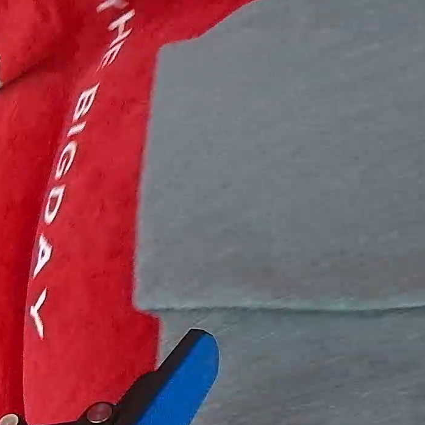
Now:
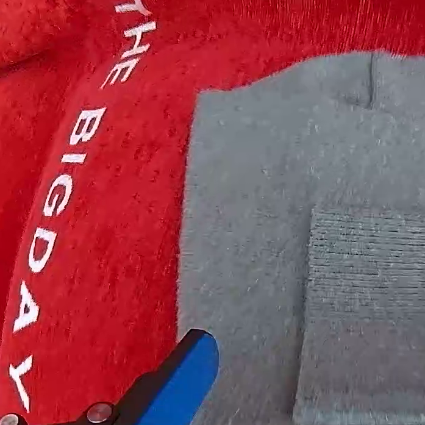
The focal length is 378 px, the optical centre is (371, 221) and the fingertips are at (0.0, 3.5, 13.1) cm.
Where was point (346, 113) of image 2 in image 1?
[281, 49]
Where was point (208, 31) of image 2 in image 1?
[174, 7]
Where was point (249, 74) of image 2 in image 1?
[205, 31]
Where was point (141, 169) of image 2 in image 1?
[124, 136]
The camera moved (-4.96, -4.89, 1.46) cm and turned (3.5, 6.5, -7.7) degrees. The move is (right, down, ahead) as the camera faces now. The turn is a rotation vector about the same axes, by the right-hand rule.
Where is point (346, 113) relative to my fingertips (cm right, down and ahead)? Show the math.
Same point in image 1: (281, 49)
Lens distortion: too large to triangulate
Depth ≈ 16.4 cm
Right of the camera ≈ -1.2 cm
Down from the camera ≈ -4.9 cm
From the fingertips = (right, down, depth) - fingertips = (-1.2, -4.9, 16.4) - (0.0, 3.5, 13.1) = (-1.2, -8.4, 3.3) cm
Would the fingertips close on that exact spot? no
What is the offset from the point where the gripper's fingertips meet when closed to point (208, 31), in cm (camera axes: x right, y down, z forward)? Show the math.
Same point in image 1: (174, 7)
Lens distortion: too large to triangulate
Depth ≈ 20.7 cm
Right of the camera ≈ -10.7 cm
Down from the camera ≈ -12.4 cm
From the fingertips = (right, down, depth) - fingertips = (-10.7, -12.4, 20.7) - (0.0, 3.5, 13.1) = (-10.7, -15.9, 7.6) cm
Would the fingertips close on that exact spot? no
